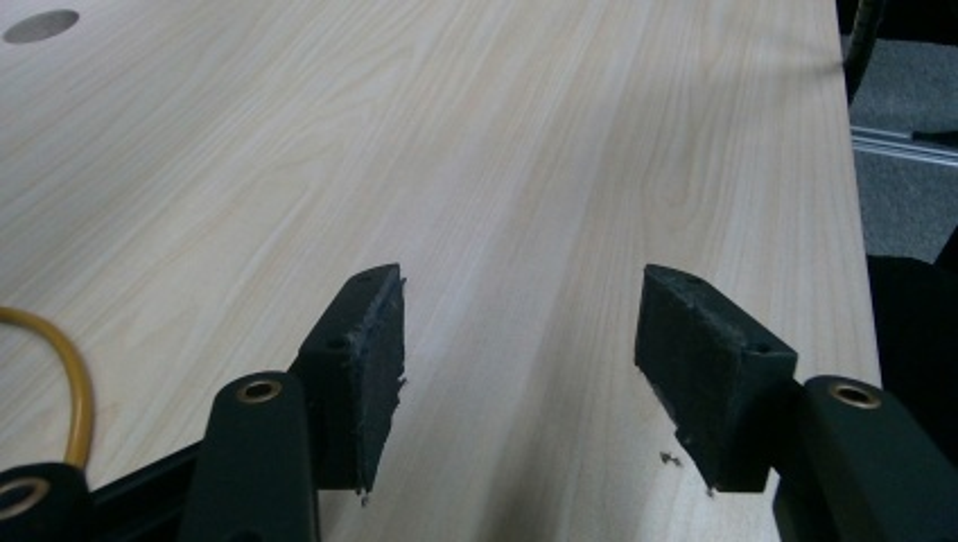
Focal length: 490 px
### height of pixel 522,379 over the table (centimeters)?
0.0

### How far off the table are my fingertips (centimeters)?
5.7

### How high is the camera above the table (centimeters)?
15.1

